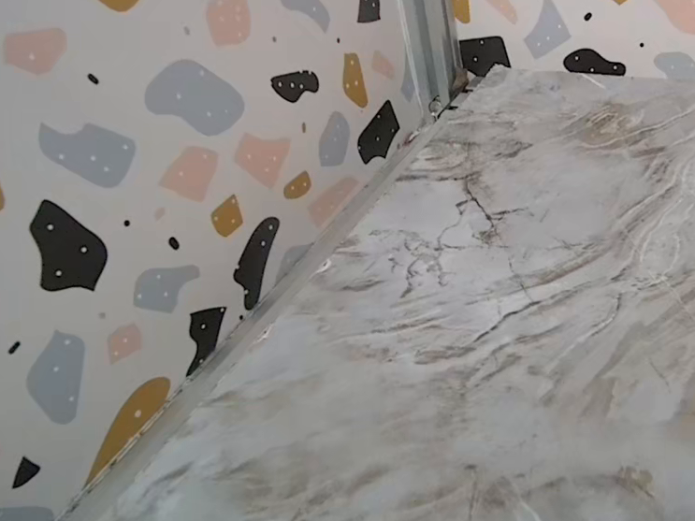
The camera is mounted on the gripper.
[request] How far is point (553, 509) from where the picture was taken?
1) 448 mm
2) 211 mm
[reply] 2
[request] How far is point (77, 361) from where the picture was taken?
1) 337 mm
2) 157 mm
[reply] 1
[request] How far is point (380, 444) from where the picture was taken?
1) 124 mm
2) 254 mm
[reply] 2
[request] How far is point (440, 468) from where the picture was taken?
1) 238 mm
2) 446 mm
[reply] 1
